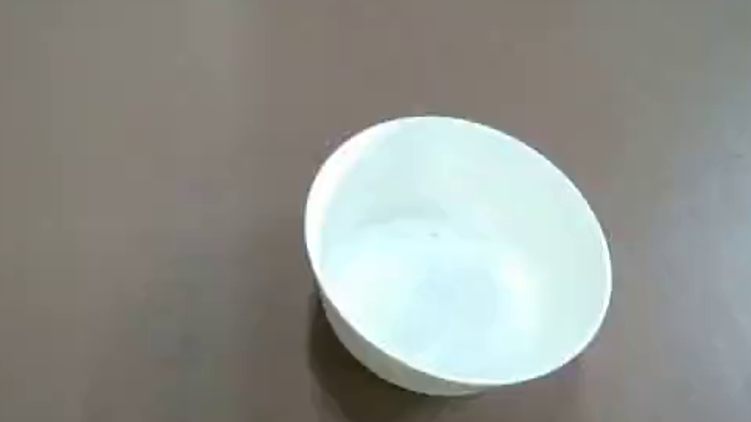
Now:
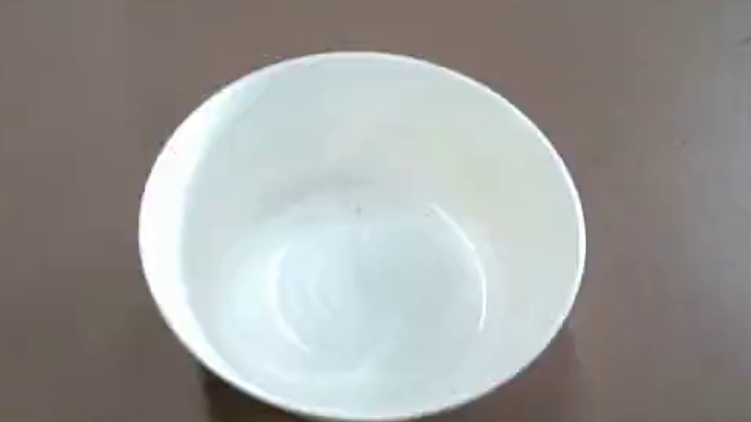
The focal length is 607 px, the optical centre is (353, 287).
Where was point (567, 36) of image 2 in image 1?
[604, 128]
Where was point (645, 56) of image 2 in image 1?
[661, 155]
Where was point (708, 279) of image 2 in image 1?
[684, 335]
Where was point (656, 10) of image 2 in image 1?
[674, 120]
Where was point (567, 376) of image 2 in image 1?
[574, 387]
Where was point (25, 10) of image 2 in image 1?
[178, 21]
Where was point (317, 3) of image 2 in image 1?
[413, 63]
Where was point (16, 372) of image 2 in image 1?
[162, 313]
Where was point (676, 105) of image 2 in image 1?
[679, 198]
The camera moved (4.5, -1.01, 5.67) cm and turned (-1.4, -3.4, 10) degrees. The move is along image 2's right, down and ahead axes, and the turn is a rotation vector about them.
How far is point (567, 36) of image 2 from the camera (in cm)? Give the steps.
Same point in image 1: (604, 128)
Lens distortion: small
With the camera's turn undone = (604, 128) rotated by (1.4, 3.4, -10) degrees = (615, 62)
Shift in x = 615 - 567 = 48 px
Pixels from centre = 615 - 353 = 262 px
Depth = (focal length * move right - pixels from centre * move ahead) / shift = (607 * 4.5 - 262 * 5.67) / 48 = (2731.5 - 1485.54) / 48 = 1245.96 / 48 = 26.0 cm
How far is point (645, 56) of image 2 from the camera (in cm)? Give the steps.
Same point in image 1: (661, 155)
Lens distortion: small
With the camera's turn undone = (661, 155) rotated by (1.4, 3.4, -10) degrees = (679, 78)
Shift in x = 679 - 645 = 34 px
Pixels from centre = 679 - 353 = 326 px
Depth = (focal length * move right - pixels from centre * move ahead) / shift = (607 * 4.5 - 326 * 5.67) / 34 = (2731.5 - 1848.42) / 34 = 883.08 / 34 = 26.0 cm
